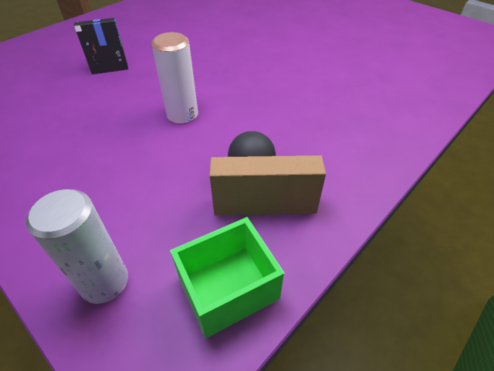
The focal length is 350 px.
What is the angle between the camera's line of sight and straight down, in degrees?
42
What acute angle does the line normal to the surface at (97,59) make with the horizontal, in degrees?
0
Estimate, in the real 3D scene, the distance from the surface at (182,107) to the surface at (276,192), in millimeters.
232
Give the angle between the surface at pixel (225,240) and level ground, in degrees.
90
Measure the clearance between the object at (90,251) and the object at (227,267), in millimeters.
56
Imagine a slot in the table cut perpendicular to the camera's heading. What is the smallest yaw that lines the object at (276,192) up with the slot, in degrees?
1
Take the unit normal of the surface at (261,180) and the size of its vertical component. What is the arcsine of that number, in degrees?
0
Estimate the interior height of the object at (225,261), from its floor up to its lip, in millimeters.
53
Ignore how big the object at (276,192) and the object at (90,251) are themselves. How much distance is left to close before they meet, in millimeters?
124
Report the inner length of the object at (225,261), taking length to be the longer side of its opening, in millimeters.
78
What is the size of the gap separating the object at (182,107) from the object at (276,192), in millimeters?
167
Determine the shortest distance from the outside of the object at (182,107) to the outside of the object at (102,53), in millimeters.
170
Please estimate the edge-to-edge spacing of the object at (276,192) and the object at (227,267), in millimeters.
47
